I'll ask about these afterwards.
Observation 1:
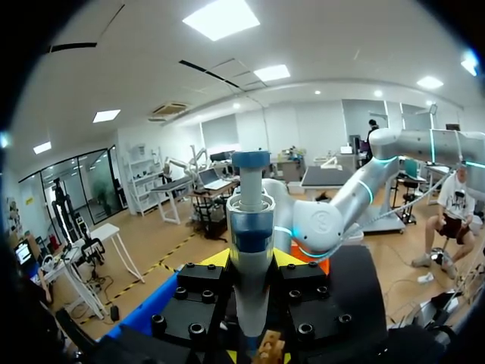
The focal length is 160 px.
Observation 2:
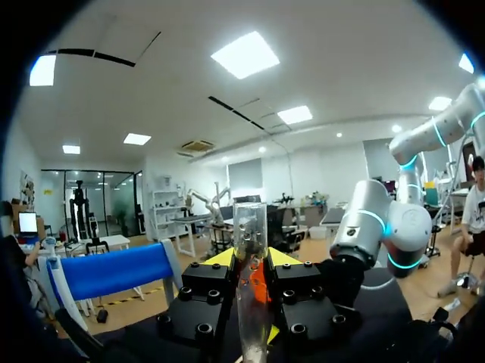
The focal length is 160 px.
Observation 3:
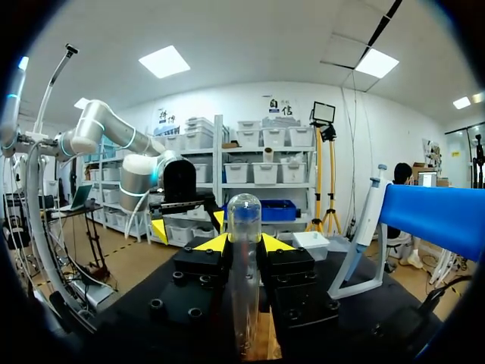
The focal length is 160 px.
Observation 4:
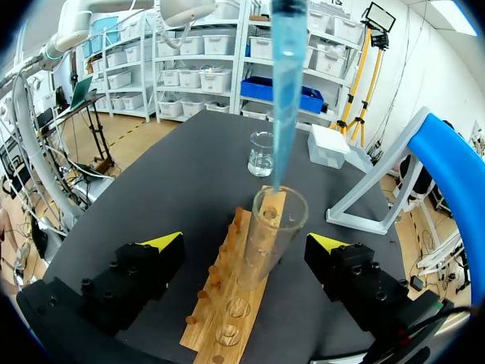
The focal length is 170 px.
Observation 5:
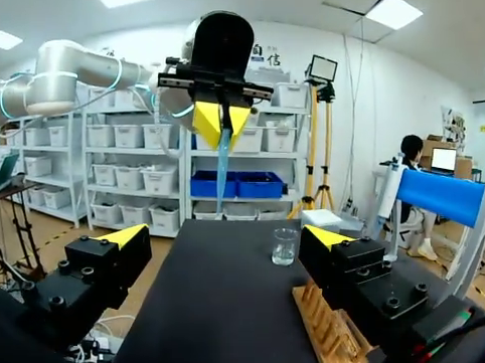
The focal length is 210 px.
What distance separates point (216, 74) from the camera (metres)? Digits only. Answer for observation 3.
2.12
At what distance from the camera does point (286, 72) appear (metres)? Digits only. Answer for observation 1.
2.36
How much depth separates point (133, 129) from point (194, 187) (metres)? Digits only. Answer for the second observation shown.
2.86
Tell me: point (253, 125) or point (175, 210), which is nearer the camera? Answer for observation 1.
point (175, 210)
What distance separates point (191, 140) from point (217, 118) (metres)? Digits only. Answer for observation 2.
1.24
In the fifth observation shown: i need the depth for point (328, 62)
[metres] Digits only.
1.56
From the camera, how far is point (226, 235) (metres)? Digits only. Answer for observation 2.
2.85
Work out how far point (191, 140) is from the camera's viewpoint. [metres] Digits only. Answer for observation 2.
3.71
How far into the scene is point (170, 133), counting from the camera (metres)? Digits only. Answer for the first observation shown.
5.02
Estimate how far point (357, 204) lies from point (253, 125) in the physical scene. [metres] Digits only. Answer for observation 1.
5.38
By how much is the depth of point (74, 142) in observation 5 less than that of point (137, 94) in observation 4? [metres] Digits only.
0.29
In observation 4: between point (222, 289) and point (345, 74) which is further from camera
point (345, 74)
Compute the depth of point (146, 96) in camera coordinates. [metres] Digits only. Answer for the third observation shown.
2.50
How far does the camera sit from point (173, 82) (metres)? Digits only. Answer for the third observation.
2.20
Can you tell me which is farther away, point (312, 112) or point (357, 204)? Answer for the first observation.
point (312, 112)
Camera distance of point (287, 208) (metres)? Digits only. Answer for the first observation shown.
0.31
